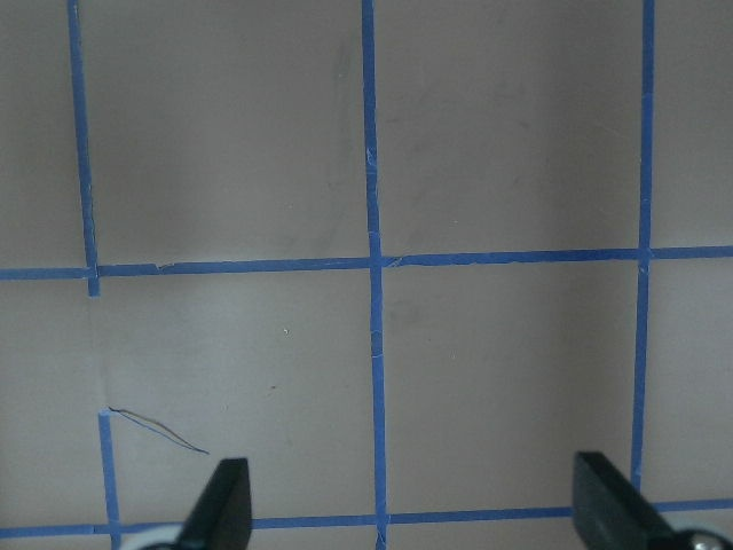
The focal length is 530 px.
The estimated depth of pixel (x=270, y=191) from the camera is 45.9 centimetres.
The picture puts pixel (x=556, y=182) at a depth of 46.3 centimetres.
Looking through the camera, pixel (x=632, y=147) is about 46.1 centimetres away.
